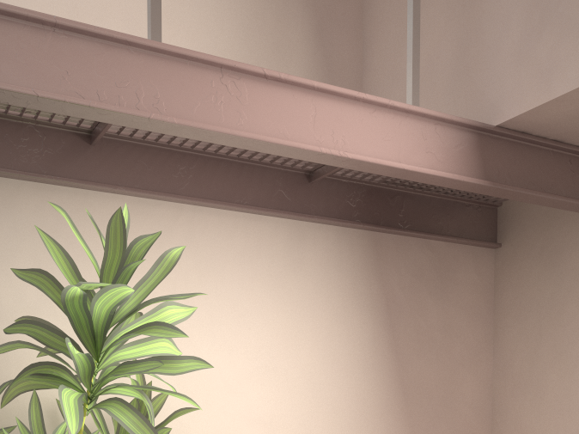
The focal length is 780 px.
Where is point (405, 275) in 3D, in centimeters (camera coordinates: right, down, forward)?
(51, 25, 349)

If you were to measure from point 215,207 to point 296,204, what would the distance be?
13.9 inches

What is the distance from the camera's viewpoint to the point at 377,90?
141 inches

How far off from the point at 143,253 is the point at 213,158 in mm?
1065

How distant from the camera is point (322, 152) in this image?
98.7 inches

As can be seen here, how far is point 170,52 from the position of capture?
7.70 feet

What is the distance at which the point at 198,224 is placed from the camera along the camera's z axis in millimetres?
3071

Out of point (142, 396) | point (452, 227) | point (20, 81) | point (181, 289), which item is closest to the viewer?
point (20, 81)

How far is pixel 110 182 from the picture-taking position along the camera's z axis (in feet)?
9.61

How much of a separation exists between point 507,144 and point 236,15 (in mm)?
1218

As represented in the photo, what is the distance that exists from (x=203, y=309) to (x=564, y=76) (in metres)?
1.45

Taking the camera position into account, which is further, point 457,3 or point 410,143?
point 457,3

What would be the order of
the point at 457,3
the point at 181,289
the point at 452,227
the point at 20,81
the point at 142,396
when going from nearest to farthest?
1. the point at 20,81
2. the point at 142,396
3. the point at 181,289
4. the point at 457,3
5. the point at 452,227

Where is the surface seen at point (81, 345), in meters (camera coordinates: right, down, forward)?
(-0.73, 0.44, 2.75)

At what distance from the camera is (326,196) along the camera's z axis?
3.35 m

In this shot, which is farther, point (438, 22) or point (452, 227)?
point (452, 227)

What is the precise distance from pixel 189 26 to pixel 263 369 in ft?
4.36

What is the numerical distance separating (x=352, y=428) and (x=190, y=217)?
1.07m

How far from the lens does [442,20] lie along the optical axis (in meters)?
3.24

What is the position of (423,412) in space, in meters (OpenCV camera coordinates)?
(0.60, 0.84, 3.39)

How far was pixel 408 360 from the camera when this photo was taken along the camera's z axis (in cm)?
340

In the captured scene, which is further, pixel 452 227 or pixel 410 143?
pixel 452 227

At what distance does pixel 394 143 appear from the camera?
2682 mm
